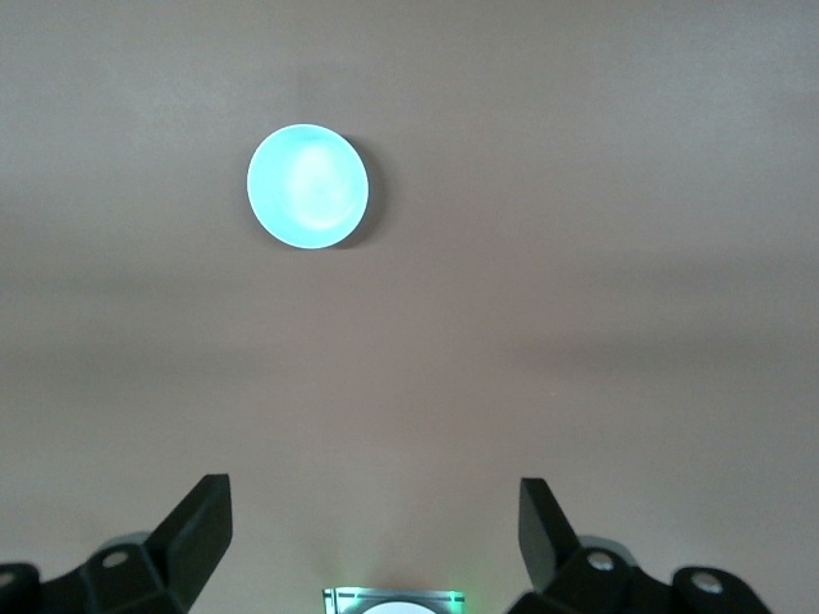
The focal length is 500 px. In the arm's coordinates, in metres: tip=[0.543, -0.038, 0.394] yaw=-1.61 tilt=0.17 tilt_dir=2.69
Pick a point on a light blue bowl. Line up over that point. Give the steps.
Light blue bowl: pixel (307, 187)
Going straight down, the gripper lands at: (423, 268)
Offset right in the picture ≈ -0.123 m
Offset up in the picture ≈ 0.087 m
Picture right, in the arm's axes = (cos(yaw), sin(yaw)) = (cos(-1.61), sin(-1.61)) = (-0.039, -0.999)
Picture up, in the arm's axes = (-sin(yaw), cos(yaw)) = (0.999, -0.039)
Move = offset right * picture right + offset up * picture up = -0.123 * (-0.039, -0.999) + 0.087 * (0.999, -0.039) = (0.092, 0.119) m
Goal = tip + move = (0.543, -0.038) + (0.092, 0.119) = (0.635, 0.081) m
Length of the move = sqrt(0.092^2 + 0.119^2) = 0.150 m
Lined up before moving (within 0.02 m)? 0.150 >= 0.02, so no
